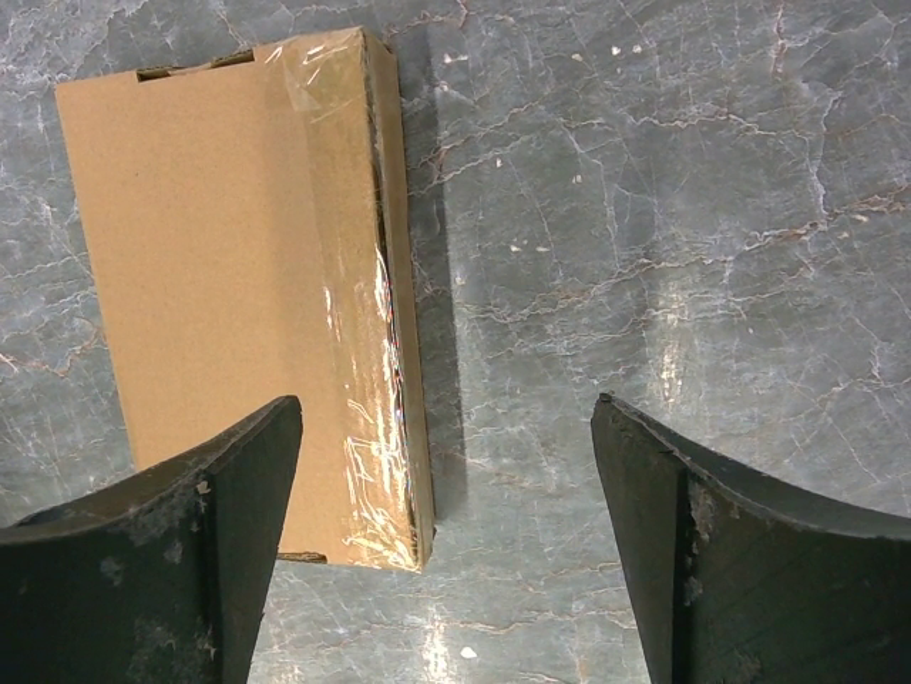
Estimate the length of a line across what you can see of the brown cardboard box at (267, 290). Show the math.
Actual size ≈ 19.2 cm
Endpoints: (221, 59), (320, 554)
Size in the image = √((320 − 221)² + (554 − 59)²) = 505 px
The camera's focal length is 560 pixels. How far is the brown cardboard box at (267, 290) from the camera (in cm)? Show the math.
Distance from the camera = focal length × actual size ÷ size in the image = 560 × 19.2 ÷ 505 = 21.3 cm
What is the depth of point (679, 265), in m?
0.21
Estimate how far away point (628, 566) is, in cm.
12.2
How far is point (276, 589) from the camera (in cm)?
28.5
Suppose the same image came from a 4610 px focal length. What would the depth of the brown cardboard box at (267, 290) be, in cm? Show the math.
Distance from the camera = focal length × actual size ÷ size in the image = 4610 × 19.2 ÷ 505 = 175.3 cm
